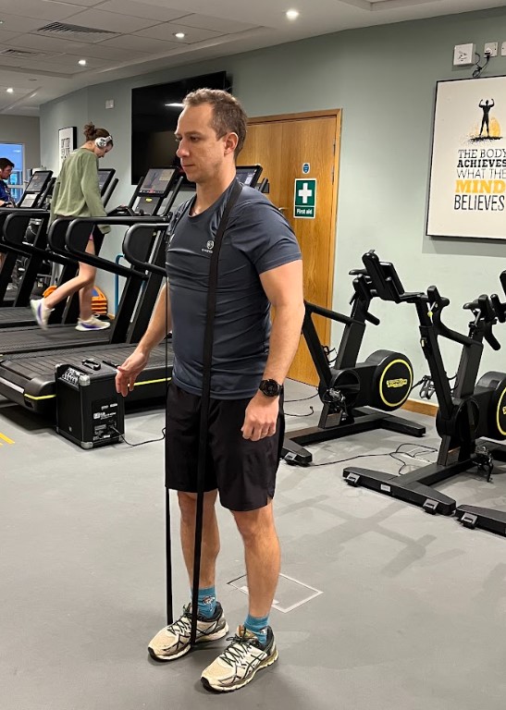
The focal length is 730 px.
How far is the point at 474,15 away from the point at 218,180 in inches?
158

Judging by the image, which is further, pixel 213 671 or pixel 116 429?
pixel 116 429

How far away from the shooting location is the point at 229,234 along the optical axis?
211 centimetres

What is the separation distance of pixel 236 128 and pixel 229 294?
50 cm

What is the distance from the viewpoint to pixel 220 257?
6.93 feet

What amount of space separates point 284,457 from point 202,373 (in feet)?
8.14

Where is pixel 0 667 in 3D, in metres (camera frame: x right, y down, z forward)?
(-0.85, 1.05, 2.46)

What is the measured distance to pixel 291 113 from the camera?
262 inches

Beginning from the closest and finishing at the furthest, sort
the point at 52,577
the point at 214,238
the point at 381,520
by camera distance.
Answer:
the point at 214,238, the point at 52,577, the point at 381,520

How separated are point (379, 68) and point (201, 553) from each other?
472 centimetres

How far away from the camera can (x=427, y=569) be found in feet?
10.7

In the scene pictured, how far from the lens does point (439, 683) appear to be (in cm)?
244

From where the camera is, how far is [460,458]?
173 inches

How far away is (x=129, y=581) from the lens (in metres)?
3.05

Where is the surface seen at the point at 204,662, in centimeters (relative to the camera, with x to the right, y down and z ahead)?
(-17, 106, 250)

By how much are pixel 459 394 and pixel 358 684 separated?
7.27ft

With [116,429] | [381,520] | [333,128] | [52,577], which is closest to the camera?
[52,577]

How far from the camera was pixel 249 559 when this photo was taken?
2326 mm

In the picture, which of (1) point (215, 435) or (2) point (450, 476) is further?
(2) point (450, 476)

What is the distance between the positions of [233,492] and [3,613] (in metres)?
1.21

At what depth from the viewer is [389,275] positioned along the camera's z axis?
441 cm

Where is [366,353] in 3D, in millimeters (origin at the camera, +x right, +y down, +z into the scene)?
(988, -12, 6312)

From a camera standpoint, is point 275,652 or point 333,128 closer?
point 275,652
